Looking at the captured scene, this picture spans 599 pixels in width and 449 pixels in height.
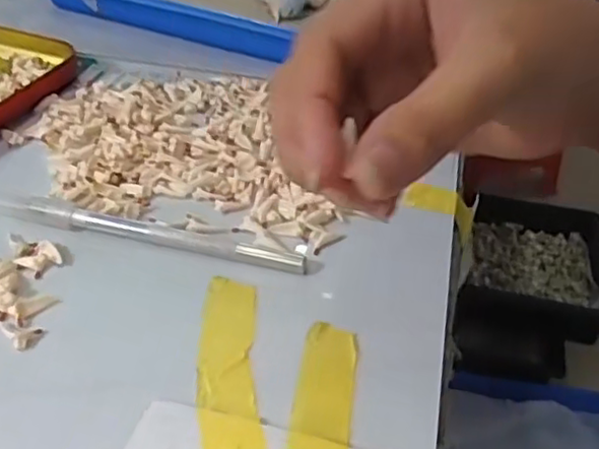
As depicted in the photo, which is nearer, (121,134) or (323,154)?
(323,154)

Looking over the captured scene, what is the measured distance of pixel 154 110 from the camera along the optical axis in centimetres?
36.6

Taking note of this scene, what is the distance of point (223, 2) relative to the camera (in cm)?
53.2

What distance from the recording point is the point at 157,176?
32.5 centimetres

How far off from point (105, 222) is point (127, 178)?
1.51 inches

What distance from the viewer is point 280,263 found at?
277mm

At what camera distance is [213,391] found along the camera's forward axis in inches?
8.96

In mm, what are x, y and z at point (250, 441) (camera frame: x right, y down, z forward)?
(-16, 69, 210)

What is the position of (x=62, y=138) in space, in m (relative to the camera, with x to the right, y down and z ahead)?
(-0.121, -0.044, 0.341)

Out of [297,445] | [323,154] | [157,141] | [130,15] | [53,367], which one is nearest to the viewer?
[323,154]

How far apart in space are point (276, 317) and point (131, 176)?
0.113 m

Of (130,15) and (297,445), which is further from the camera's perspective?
(130,15)

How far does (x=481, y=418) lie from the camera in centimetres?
110.0

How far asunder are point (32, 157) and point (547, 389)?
1007 millimetres

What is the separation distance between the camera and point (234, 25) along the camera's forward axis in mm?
420

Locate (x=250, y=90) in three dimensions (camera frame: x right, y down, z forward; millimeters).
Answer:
(-29, -79, 394)

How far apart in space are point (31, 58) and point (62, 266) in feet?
0.647

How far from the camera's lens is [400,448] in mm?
214

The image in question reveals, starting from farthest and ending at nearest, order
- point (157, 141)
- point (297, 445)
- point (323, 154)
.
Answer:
point (157, 141), point (297, 445), point (323, 154)

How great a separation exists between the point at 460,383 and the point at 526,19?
1.012m

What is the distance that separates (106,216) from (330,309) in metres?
0.107

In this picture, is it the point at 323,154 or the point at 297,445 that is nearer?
the point at 323,154

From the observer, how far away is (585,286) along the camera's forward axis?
1239 mm
